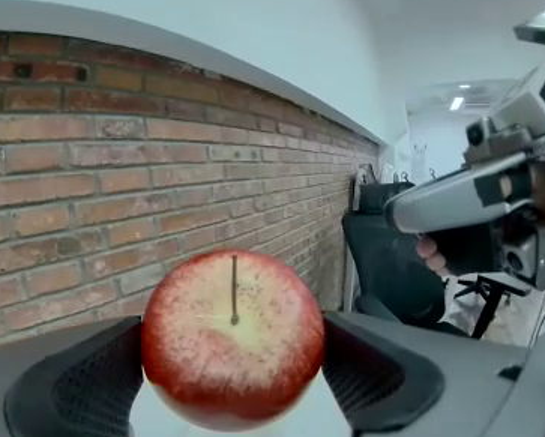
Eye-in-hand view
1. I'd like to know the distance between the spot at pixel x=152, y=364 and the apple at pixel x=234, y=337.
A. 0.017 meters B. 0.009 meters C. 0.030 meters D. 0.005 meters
C
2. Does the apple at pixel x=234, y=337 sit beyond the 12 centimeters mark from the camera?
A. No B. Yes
A
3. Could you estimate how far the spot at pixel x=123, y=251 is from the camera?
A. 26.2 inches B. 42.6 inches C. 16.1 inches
C
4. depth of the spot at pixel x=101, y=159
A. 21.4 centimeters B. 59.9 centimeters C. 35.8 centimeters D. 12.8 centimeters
C
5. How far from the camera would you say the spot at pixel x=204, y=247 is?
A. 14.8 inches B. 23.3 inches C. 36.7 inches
B
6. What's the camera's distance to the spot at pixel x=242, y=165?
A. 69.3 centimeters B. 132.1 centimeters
A
